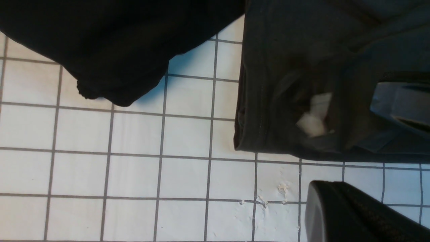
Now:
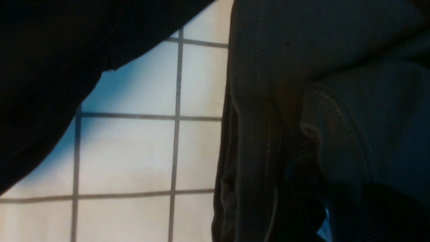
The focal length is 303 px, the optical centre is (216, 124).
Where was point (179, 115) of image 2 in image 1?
[215, 77]
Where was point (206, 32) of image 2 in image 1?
[230, 36]
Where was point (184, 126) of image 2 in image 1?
[218, 83]
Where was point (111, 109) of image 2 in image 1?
[181, 73]
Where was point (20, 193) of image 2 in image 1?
[138, 109]
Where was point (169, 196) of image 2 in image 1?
[210, 120]
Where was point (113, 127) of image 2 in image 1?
[182, 82]
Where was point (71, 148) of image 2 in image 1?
[163, 91]
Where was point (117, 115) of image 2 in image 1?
[185, 76]
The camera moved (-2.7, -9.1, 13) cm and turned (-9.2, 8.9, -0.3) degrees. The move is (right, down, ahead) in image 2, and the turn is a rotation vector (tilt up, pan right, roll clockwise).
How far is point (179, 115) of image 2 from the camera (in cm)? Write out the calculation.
In image 1: (215, 77)
Lens distortion: small
Corrected for the turn = (215, 77) rotated by (9.2, -8.9, 0.3) degrees = (167, 24)
Parallax in y = 24 - 115 = -91 px
Pixels from centre = 24 - 124 = -100 px
Depth = (focal length * move down - pixels from centre * move ahead) / parallax = (303 * (-9.1) - (-100) * 13) / (-91) = (-2757.3 - (-1300)) / (-91) = -1457.3 / (-91) = 16.0 cm
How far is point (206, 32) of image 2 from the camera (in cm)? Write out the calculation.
In image 1: (230, 36)
Lens distortion: small
Corrected for the turn = (230, 36) rotated by (9.2, -8.9, 0.3) degrees = (183, -21)
Parallax in y = -21 - 32 = -53 px
Pixels from centre = -21 - 124 = -145 px
Depth = (focal length * move down - pixels from centre * move ahead) / parallax = (303 * (-9.1) - (-145) * 13) / (-53) = (-2757.3 - (-1885)) / (-53) = -872.3 / (-53) = 16.5 cm
